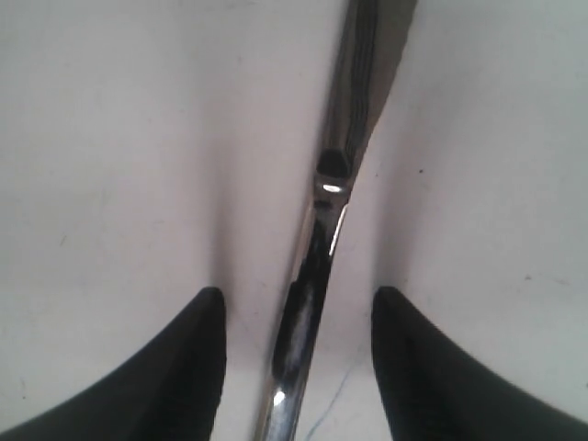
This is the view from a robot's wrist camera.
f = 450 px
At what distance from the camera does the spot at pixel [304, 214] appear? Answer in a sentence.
In this image, the depth of the spot at pixel [304, 214] is roughly 4.8 inches.
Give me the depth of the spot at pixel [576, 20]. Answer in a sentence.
Measured from the camera, the spot at pixel [576, 20] is 4.5 inches away.
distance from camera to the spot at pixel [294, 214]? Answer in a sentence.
In camera coordinates, the spot at pixel [294, 214] has a depth of 4.9 inches.
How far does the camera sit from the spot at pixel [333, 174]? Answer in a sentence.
The estimated depth of the spot at pixel [333, 174] from the camera is 4.7 inches.
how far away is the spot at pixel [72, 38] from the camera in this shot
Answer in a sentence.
Looking through the camera, the spot at pixel [72, 38] is about 5.1 inches away.
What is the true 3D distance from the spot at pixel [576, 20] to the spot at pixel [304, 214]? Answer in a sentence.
distance from the spot at pixel [576, 20] to the spot at pixel [304, 214] is roughly 3.3 inches
